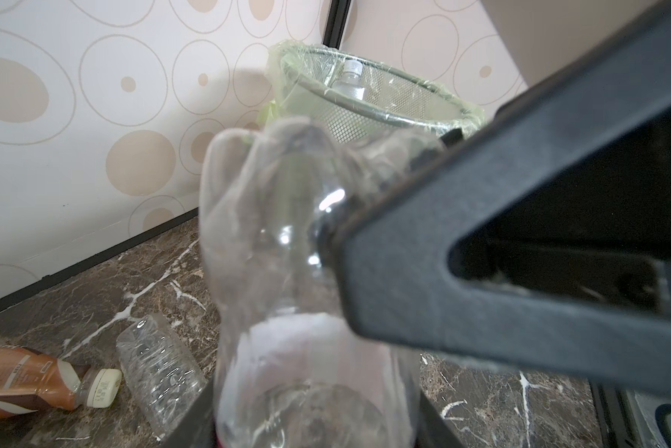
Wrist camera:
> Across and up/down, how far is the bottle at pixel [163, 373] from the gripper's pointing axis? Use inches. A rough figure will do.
The gripper should go 6in to the left and 6in down.
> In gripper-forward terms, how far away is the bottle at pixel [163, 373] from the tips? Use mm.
Estimated 113mm.
